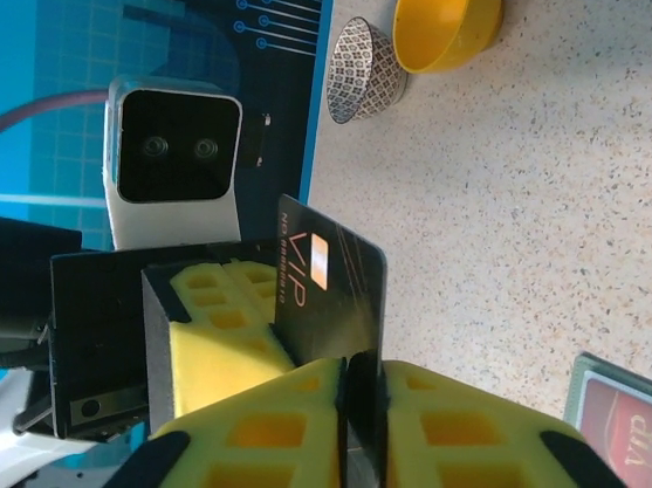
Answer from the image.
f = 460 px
Q: When shrinking the frame from the left edge only, which survives the crop longest, the black card at (x=331, y=270) or the red credit card at (x=636, y=435)?
A: the red credit card
Q: In the picture, if the black card at (x=331, y=270) slid a little to the left, would the sideways gap between the black card at (x=331, y=270) and the red credit card at (x=636, y=435) widen?
A: yes
Q: If a sensor reports each object's distance from the lens in meters, which reading would be lower, the black card at (x=331, y=270) or the red credit card at (x=636, y=435)?
A: the black card
